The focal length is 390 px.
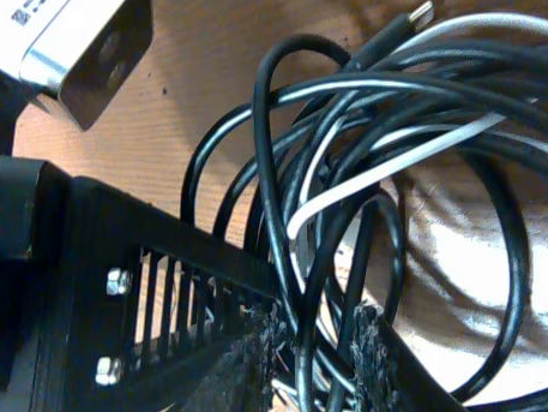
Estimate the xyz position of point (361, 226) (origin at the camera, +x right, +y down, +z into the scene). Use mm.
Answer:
(29, 7, 126)

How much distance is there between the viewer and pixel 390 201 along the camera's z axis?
0.125m

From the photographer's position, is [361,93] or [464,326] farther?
[464,326]

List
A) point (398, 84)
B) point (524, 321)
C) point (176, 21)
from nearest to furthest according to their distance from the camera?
point (398, 84) < point (524, 321) < point (176, 21)

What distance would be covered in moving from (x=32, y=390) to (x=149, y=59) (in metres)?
0.167

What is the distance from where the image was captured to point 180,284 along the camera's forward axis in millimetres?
111

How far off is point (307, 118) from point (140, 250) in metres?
0.058

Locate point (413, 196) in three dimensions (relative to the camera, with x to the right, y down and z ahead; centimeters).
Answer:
(4.5, -0.3, 12.3)

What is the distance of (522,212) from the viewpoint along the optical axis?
0.334 feet

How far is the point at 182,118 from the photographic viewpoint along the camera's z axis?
0.200 meters

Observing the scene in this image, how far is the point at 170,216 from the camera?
10.6 cm

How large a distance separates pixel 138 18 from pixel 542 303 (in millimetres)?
142

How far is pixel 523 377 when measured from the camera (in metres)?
0.114

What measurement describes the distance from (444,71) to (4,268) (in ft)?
0.340

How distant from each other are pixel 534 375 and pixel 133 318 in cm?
11.7

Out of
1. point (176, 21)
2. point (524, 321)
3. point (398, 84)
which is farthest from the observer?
point (176, 21)

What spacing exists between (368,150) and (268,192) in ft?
0.097

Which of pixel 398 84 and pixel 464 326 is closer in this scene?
pixel 398 84

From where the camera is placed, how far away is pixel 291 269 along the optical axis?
0.110m

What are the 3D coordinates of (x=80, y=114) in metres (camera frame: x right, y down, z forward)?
(-0.055, -0.026, 0.116)

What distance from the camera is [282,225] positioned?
10.6cm

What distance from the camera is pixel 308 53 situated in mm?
137

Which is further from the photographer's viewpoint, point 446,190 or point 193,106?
point 193,106
